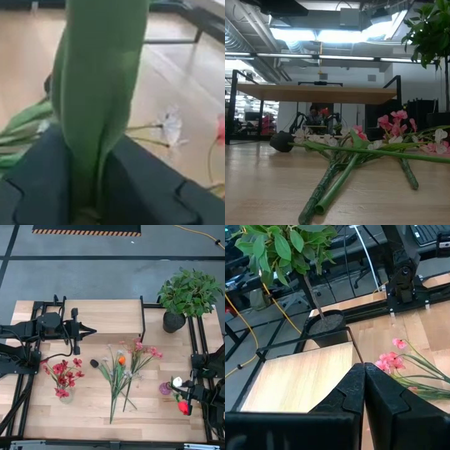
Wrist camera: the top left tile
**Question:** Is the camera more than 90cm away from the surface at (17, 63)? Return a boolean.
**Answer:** False

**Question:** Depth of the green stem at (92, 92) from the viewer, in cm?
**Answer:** 9.3cm.

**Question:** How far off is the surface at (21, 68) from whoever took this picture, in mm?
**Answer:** 551mm.

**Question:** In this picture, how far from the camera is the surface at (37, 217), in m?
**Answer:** 0.064m.

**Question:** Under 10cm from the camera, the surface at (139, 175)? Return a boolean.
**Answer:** True

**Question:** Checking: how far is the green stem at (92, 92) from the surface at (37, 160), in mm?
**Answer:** 20mm.

